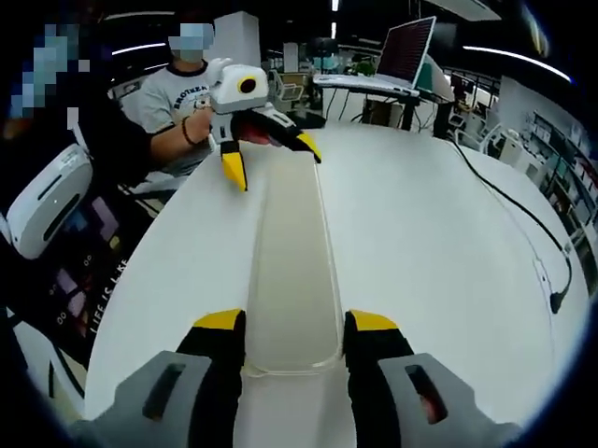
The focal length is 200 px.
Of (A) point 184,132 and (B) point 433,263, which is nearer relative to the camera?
(B) point 433,263

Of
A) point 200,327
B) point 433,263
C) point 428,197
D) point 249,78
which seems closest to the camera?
point 200,327

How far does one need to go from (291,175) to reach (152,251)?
0.175m

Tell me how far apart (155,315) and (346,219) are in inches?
8.13

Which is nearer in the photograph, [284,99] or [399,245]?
[399,245]

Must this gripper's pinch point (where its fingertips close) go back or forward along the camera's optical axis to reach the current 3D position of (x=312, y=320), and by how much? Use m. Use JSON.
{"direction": "back", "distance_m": 0.029}

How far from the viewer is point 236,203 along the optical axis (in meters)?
0.224

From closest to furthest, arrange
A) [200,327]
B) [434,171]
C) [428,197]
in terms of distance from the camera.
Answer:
[200,327], [428,197], [434,171]

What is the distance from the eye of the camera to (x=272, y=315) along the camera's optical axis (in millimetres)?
102

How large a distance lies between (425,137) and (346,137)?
0.835 feet

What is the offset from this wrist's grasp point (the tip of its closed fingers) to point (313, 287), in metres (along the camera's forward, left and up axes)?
(-0.014, 0.002, 0.017)

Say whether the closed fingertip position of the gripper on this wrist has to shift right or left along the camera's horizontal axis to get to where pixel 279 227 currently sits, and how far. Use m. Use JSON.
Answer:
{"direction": "left", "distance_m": 0.025}

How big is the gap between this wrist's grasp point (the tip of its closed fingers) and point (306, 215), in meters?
0.070

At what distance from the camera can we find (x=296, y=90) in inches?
101.13

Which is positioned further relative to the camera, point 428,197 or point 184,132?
point 184,132

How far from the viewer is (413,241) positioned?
0.574 feet

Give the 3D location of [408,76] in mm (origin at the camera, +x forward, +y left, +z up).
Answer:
(329, -280, 372)

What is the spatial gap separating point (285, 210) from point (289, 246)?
1.52 inches

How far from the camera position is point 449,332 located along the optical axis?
105mm

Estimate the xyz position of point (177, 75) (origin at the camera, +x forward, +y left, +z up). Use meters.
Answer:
(0.381, 0.360, 0.449)

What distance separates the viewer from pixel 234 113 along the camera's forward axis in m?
0.235

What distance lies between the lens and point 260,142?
0.904ft

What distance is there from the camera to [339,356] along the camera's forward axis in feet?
0.271

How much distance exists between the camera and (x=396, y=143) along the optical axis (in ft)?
1.180

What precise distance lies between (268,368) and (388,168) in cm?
30.0

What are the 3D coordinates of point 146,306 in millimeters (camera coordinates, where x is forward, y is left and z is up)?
(128, 138, -76)

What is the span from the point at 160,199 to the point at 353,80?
1.890ft
